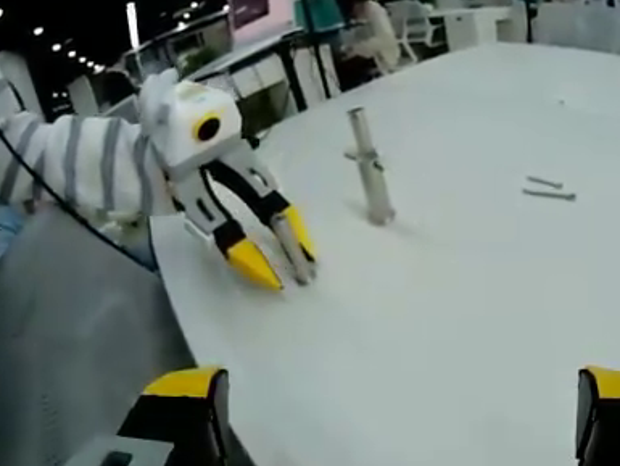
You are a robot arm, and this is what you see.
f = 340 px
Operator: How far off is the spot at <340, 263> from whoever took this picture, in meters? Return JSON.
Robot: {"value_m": 0.283}
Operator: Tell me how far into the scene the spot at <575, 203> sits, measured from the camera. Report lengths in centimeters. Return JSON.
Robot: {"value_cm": 23.1}
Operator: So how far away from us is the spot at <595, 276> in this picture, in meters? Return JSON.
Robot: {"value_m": 0.172}
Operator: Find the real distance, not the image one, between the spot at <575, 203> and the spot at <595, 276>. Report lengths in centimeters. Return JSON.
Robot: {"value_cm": 9.0}
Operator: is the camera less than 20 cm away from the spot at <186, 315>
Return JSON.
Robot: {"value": false}
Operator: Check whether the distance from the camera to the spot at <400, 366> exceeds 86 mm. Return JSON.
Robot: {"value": true}
